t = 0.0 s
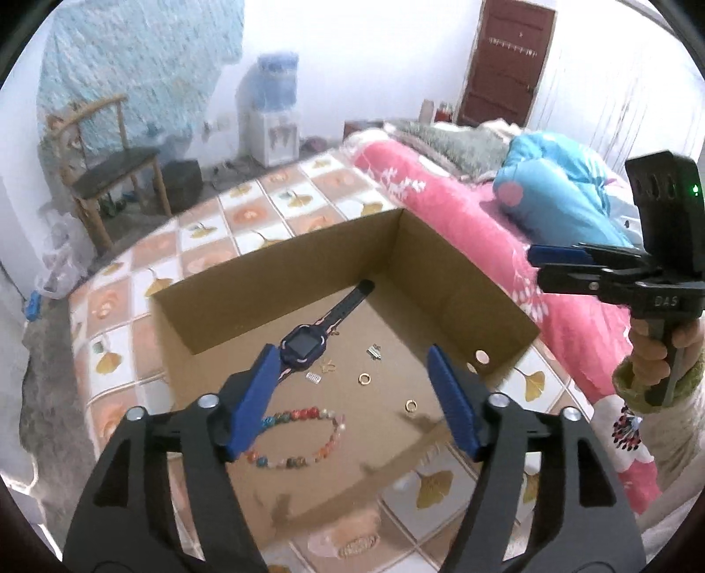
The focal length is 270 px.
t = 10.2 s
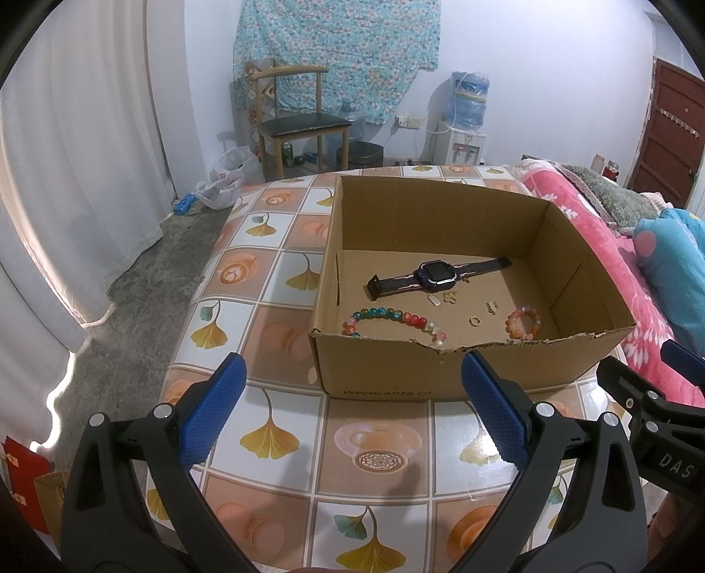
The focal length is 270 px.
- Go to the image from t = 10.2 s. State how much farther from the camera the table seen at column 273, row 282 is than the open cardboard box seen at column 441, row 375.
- 15.3 cm
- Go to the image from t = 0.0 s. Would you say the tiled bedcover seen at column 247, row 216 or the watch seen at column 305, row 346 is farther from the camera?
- the tiled bedcover
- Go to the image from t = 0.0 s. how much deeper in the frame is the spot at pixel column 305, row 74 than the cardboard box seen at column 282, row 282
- 109.9 cm
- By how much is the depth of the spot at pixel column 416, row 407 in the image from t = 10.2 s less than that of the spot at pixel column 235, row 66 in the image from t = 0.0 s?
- 90.4 cm
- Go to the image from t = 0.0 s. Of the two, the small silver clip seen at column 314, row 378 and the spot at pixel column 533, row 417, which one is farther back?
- the small silver clip seen at column 314, row 378
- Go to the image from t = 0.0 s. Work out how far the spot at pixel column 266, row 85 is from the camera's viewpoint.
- 121.6 cm
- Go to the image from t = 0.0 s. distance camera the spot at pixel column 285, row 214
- 47.2 cm
